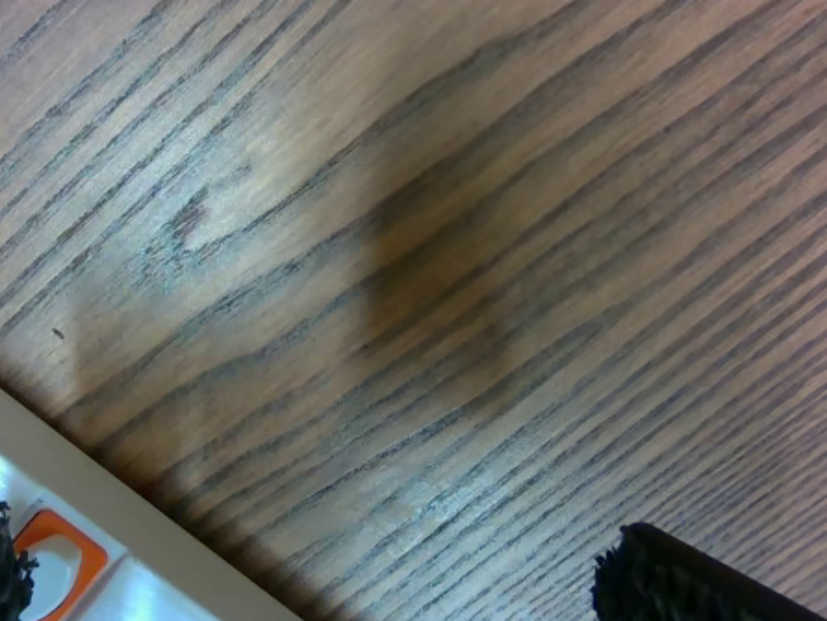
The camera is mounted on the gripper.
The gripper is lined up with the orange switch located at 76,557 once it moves 4.4 centimeters to the left and 1.0 centimeters down.
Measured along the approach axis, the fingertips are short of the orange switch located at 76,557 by 0.8 centimeters.
